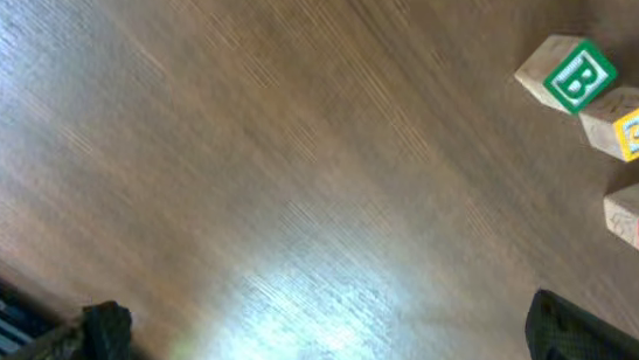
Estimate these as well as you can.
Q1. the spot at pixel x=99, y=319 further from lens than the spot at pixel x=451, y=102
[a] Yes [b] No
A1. [b]

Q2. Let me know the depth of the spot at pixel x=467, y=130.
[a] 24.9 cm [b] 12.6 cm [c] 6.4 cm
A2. [a]

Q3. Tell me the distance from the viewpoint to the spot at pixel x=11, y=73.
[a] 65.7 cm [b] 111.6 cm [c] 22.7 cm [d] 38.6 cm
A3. [c]

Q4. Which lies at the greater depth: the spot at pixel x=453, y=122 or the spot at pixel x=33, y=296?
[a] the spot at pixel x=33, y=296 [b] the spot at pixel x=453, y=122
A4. [a]

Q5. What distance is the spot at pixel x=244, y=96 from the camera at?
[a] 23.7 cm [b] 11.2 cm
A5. [a]

